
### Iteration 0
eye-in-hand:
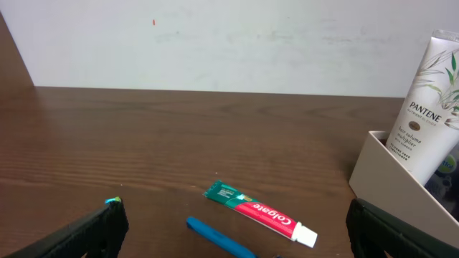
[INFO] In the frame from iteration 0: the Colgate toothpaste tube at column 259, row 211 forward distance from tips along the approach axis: 14 centimetres

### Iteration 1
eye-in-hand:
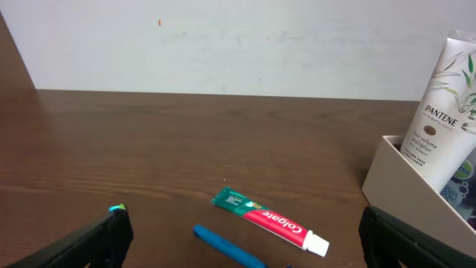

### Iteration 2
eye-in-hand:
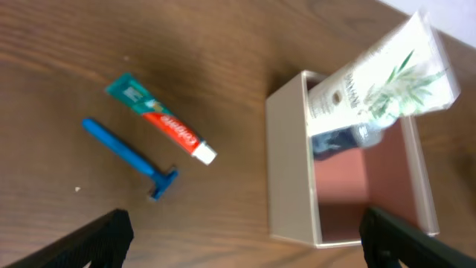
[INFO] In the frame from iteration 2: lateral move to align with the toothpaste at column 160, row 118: Left 9 centimetres
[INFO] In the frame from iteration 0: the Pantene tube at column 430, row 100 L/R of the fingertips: Right
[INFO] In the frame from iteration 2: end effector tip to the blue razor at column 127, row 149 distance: 21 centimetres
